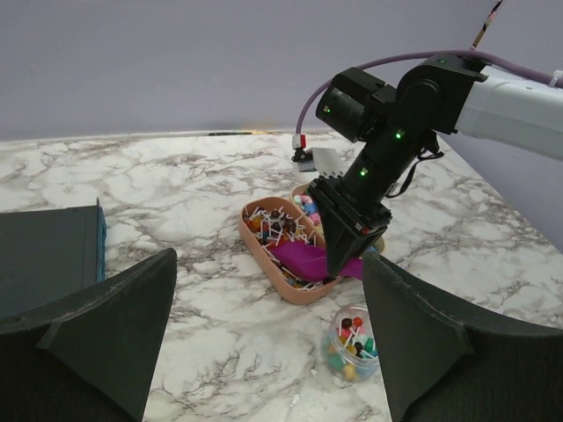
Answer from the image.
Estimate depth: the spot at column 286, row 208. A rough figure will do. It's roughly 24in from the lens.
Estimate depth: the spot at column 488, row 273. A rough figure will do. It's roughly 25in from the lens.
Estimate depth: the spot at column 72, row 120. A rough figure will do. It's roughly 26in from the lens.
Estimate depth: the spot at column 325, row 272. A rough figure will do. It's roughly 19in from the lens.
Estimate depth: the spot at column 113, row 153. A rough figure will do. It's roughly 26in from the lens.
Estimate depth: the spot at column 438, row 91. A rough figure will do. It's roughly 13in from the lens.
